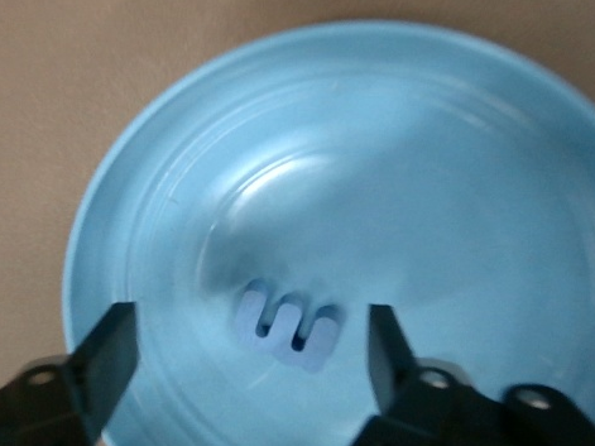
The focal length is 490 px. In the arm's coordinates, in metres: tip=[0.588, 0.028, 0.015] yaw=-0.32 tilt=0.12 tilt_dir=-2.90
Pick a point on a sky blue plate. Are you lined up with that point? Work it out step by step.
Sky blue plate: pixel (344, 167)
Spot straight below the gripper: (259, 315)
Offset right in the image ~ 0.031 m
Offset up in the image ~ 0.056 m
Image right, in the arm's axes = (cos(yaw), sin(yaw)) = (cos(-0.32), sin(-0.32)) = (0.949, -0.315)
Image up, in the arm's axes = (-sin(yaw), cos(yaw)) = (0.315, 0.949)
Move = offset right * image right + offset up * image up = 0.031 * (0.949, -0.315) + 0.056 * (0.315, 0.949) = (0.047, 0.043) m
Target = tip + move = (0.588, 0.028) + (0.047, 0.043) = (0.635, 0.071) m
Distance to move = sqrt(0.047**2 + 0.043**2) = 0.064 m
Lined up (within 0.02 m)? 0.064 >= 0.02, so no
